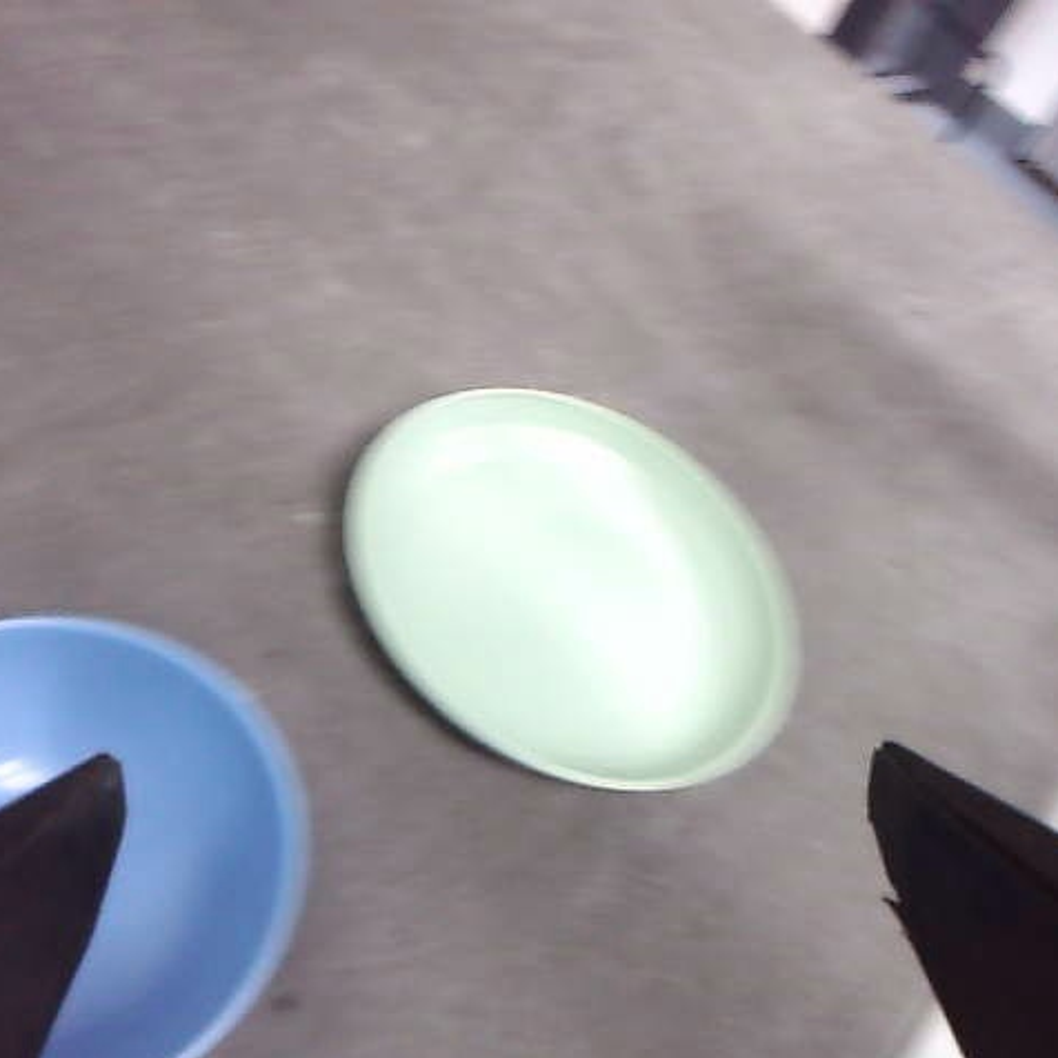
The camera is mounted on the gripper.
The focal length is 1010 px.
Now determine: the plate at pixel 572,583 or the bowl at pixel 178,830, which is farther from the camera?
plate
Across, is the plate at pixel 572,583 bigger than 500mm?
no
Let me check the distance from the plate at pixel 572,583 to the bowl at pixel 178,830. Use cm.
20.6
